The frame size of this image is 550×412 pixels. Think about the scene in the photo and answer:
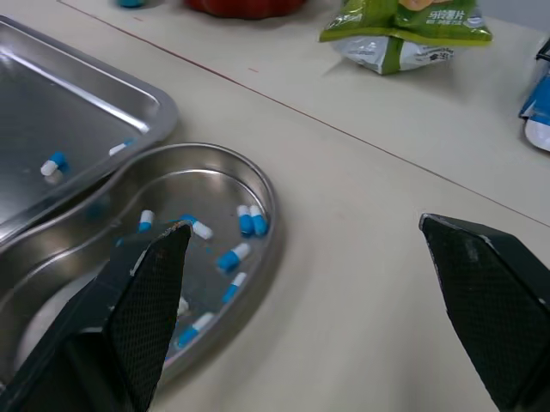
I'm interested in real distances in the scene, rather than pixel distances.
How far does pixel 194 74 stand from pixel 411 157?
22.0cm

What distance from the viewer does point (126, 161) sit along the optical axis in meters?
0.219

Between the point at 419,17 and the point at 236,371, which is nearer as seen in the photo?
the point at 236,371

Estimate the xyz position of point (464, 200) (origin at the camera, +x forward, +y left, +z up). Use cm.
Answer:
(24.0, -13.7, 0.5)

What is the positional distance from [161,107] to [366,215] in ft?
0.565

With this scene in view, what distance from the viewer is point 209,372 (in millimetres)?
153

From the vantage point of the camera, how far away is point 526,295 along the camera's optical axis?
6.0cm

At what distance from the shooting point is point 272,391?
0.492ft

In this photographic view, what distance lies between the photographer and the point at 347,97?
32.3 cm

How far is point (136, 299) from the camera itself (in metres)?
0.064

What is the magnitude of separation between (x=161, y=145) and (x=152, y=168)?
24 millimetres

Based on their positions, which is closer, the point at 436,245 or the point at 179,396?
the point at 436,245

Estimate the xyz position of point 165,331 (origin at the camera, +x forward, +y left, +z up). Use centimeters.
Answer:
(7.9, 2.6, -2.9)

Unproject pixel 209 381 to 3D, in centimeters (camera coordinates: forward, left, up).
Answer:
(15.1, 3.0, -7.9)

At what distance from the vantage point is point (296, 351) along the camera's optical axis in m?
0.162

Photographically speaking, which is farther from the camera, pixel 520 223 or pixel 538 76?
pixel 538 76

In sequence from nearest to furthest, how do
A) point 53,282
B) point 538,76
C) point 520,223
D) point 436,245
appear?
point 436,245 < point 53,282 < point 520,223 < point 538,76

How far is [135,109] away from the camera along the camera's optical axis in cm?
27.4

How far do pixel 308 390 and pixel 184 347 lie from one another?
6.0 centimetres

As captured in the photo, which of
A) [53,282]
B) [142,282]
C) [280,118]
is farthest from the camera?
[280,118]

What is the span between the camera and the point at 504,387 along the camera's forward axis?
66mm

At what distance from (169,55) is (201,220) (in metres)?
0.231

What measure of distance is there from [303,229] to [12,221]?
0.531 feet
